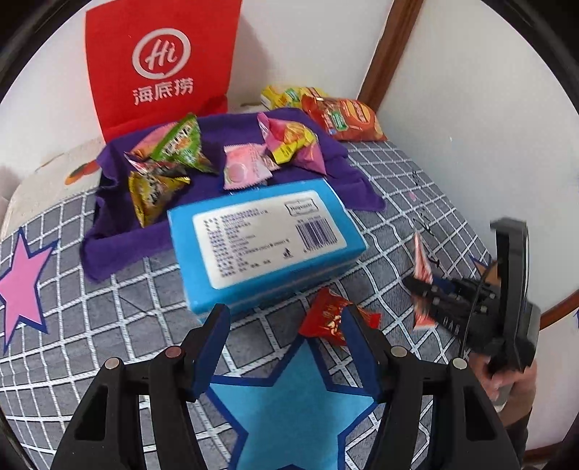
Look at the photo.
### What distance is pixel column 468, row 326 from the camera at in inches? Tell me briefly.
That's 5.0 in.

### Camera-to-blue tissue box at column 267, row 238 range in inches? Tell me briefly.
It's about 6.6 in away.

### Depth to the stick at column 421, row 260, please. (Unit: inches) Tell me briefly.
The depth is 9.0 in.

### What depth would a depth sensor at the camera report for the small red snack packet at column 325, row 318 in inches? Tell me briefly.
Maybe 7.4 in.

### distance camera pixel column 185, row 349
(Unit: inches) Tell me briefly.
I'd estimate 2.9 in.

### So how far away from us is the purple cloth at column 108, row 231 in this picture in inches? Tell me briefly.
Roughly 6.5 in from the viewpoint.

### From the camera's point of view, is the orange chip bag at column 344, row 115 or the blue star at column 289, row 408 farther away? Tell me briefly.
the orange chip bag

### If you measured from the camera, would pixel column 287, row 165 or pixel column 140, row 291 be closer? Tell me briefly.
The nearer one is pixel column 140, row 291.

